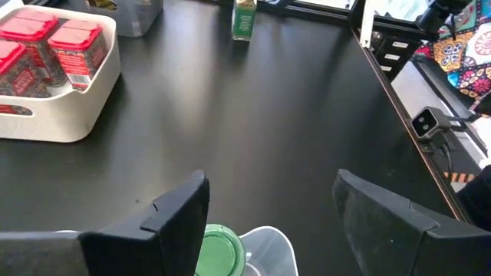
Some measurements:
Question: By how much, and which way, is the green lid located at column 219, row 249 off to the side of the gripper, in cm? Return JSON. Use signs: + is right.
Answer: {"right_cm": -2.9}

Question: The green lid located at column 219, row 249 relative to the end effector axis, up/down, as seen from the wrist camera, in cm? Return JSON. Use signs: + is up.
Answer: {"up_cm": -6.8}

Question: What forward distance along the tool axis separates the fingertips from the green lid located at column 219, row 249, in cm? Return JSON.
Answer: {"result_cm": 3.3}

